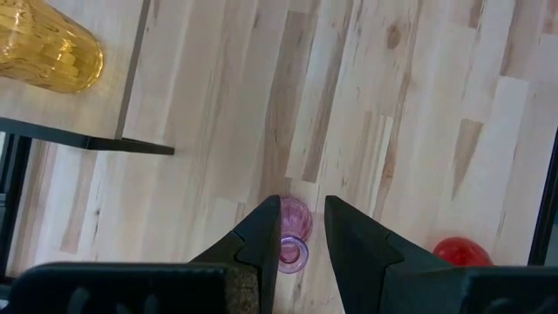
Operator: The yellow vase at pixel x=51, y=52 stays put; to reach it, must the pink vase at pixel x=295, y=213 move farther from the camera or closer to it?
Robot: closer
Operator: Which way must the pink vase at pixel x=295, y=213 move to reach the yellow vase at pixel x=51, y=52, left or right?
Robot: left
Operator: In the image, to move the pink vase at pixel x=295, y=213 to the yellow vase at pixel x=51, y=52, is the direction down or up?
Robot: up
